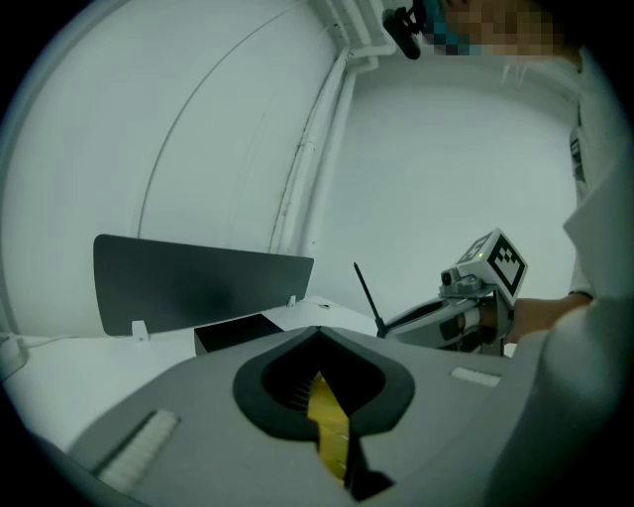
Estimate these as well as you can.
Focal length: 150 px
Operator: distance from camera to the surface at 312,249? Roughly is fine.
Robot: 83 cm
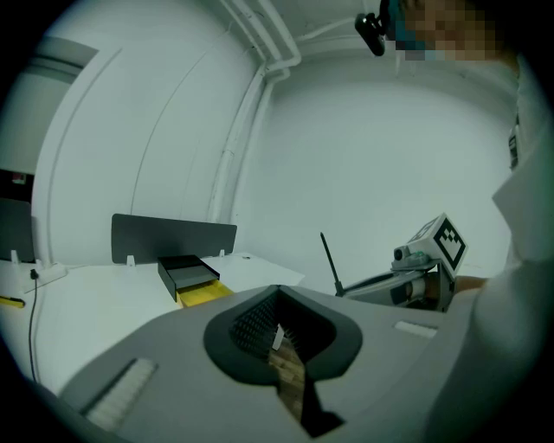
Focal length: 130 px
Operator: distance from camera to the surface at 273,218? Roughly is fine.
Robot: 114 cm
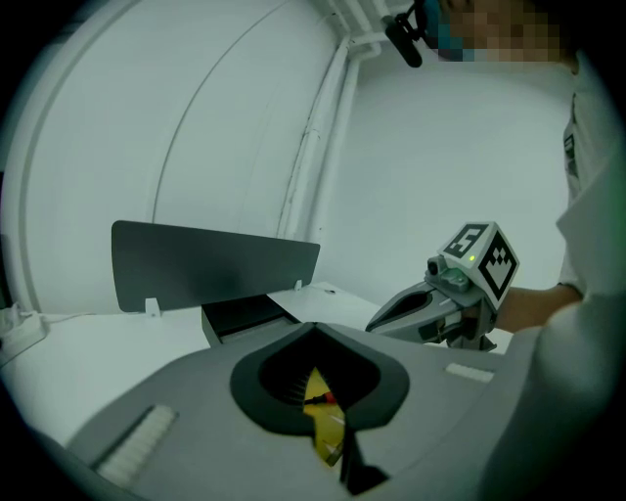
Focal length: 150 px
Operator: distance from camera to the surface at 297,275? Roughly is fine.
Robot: 73 cm
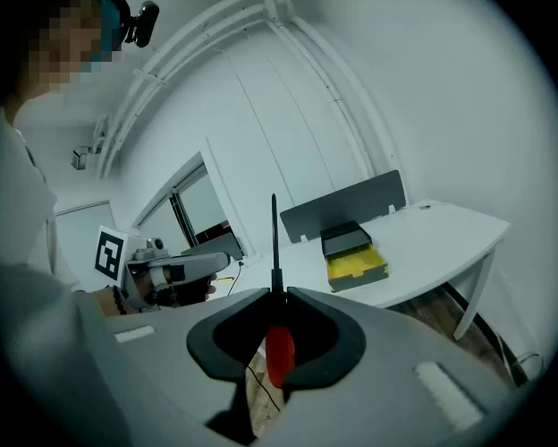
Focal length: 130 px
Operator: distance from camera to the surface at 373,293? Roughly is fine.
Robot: 33 cm
